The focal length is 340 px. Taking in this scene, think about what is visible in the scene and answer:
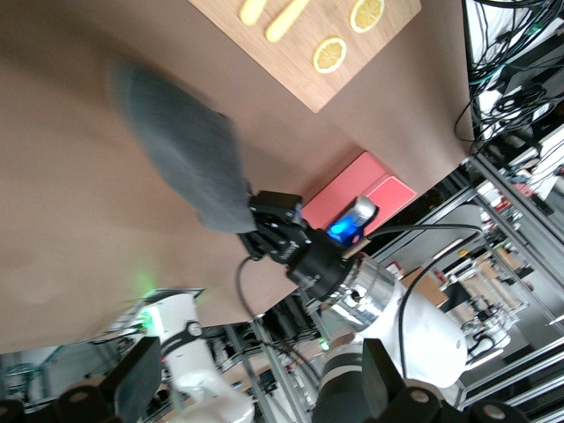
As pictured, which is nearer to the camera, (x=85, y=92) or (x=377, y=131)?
(x=85, y=92)

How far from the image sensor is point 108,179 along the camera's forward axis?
53.9 cm

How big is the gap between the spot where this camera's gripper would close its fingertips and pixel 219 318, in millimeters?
1291

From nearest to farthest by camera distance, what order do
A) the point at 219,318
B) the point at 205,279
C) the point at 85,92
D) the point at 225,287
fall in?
the point at 85,92, the point at 205,279, the point at 225,287, the point at 219,318

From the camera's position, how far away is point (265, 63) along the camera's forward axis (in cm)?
50.5

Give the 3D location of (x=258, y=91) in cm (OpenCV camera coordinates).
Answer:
(-4.2, -19.9, 54.6)

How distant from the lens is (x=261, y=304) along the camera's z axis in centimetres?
151.3

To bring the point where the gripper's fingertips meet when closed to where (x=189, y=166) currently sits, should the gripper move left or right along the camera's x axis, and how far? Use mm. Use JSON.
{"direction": "left", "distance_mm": 110}

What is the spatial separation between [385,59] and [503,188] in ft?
2.693

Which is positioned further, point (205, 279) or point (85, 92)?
point (205, 279)

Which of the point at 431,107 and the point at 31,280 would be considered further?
the point at 431,107

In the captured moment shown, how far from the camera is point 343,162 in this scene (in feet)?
2.831

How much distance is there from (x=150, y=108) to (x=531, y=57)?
38.24 inches

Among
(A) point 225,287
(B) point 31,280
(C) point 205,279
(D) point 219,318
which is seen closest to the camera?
(B) point 31,280

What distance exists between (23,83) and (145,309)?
2.162ft

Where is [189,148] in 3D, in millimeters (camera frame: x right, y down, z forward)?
(-119, -84, 428)

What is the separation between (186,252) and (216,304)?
1.500ft

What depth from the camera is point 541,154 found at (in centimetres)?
180.1

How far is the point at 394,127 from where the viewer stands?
0.845 metres

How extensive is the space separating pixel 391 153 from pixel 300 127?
38.9 cm

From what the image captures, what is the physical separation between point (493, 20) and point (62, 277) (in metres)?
1.021

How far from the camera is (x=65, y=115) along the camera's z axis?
1.403 feet

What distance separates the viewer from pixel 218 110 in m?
0.537

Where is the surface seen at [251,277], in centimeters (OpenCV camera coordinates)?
(-11.5, 21.4, 118.1)

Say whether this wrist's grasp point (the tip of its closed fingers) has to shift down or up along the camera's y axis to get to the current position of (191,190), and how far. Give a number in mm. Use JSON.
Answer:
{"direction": "up", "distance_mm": 94}

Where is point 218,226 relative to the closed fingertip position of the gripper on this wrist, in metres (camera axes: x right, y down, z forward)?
(-0.079, -0.048, 0.300)

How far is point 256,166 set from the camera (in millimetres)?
699
